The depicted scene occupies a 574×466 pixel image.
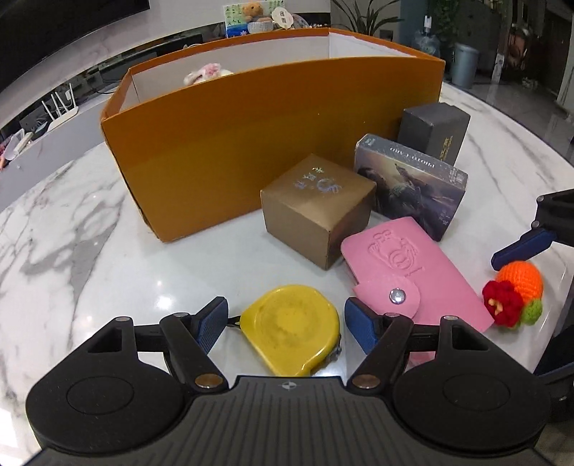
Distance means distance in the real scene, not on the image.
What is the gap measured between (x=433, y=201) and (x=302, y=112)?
114mm

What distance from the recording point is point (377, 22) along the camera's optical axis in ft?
4.434

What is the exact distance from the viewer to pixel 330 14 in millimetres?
1369

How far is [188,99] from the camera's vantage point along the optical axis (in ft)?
0.437

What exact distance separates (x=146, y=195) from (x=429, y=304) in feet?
0.640

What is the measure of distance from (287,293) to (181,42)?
166.9 cm

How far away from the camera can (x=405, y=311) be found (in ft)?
0.442

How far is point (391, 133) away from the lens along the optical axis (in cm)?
22.3

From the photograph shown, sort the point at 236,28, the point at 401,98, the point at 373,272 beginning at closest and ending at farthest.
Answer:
the point at 373,272
the point at 401,98
the point at 236,28

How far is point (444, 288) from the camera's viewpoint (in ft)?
0.476

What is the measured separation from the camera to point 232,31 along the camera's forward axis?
120.0 cm

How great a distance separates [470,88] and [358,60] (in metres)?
2.534

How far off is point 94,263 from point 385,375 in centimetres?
24.4

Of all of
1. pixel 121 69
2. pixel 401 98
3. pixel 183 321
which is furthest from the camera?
pixel 121 69

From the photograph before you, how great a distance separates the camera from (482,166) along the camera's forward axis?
0.260 metres

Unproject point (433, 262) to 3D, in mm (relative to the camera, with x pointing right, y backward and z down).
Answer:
(96, -158, 15)

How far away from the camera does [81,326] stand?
15.7 centimetres

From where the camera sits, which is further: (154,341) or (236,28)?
(236,28)

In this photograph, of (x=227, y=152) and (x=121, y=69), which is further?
(x=121, y=69)

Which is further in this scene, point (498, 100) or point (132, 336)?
point (498, 100)

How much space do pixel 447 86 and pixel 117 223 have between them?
26.88 inches

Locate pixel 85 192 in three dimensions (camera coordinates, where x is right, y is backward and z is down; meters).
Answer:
(-0.262, -0.270, -0.061)

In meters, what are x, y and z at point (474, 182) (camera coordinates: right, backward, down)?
(0.206, -0.239, -0.063)
